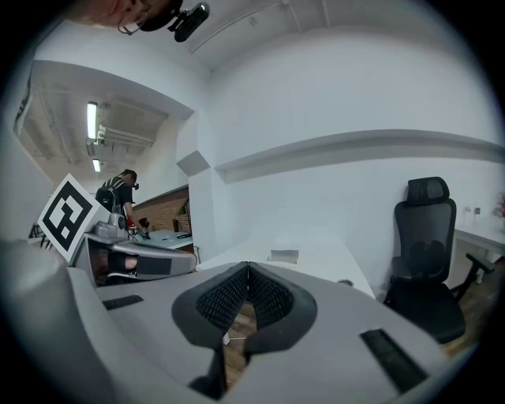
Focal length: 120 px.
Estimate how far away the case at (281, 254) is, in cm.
65.1
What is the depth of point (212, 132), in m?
1.116
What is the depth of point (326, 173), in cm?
78.5
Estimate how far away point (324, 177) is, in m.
0.792
